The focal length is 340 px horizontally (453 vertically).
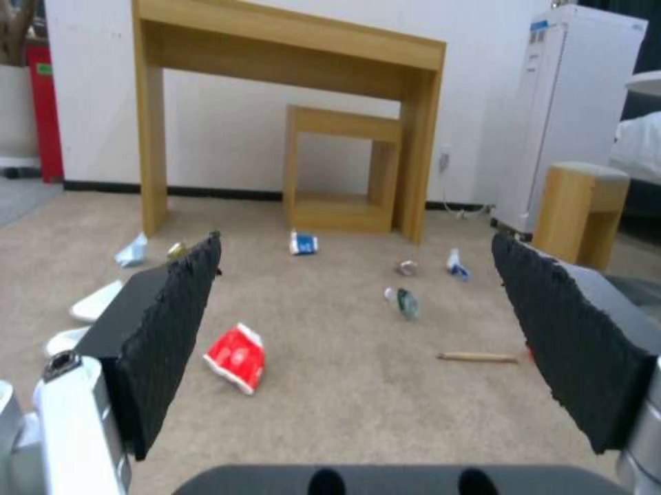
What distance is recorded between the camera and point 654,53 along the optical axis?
105.55 inches

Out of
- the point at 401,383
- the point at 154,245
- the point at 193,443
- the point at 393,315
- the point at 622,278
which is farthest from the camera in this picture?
the point at 622,278

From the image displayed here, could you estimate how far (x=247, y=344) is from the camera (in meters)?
0.83

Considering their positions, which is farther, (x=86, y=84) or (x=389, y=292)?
(x=86, y=84)

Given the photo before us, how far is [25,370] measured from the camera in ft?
2.45

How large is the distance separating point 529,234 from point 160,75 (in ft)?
7.08

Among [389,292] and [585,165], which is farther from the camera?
[585,165]

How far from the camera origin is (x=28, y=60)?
193.9 cm

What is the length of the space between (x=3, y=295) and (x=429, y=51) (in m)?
1.75

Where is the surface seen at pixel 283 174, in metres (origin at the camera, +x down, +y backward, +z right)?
(-0.332, -2.005, -0.286)

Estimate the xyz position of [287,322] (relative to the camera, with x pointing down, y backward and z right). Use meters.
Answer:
(0.177, -1.026, -0.134)

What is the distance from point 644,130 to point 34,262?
3603 mm

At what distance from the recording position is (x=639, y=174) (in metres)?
2.36

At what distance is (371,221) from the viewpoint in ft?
6.01

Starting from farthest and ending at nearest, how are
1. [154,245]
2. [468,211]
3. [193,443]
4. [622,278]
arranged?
[468,211] > [622,278] > [154,245] > [193,443]

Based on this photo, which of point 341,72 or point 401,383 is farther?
point 341,72

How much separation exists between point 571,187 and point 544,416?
1.18 metres

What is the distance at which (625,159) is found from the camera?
8.056ft

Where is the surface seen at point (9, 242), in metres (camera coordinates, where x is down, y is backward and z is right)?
(-0.014, -1.261, -1.234)

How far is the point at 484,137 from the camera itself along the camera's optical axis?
242.7 cm

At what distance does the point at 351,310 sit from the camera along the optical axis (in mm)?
1131

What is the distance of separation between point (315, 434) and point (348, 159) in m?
1.67

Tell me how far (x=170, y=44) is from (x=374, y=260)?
1.23 m
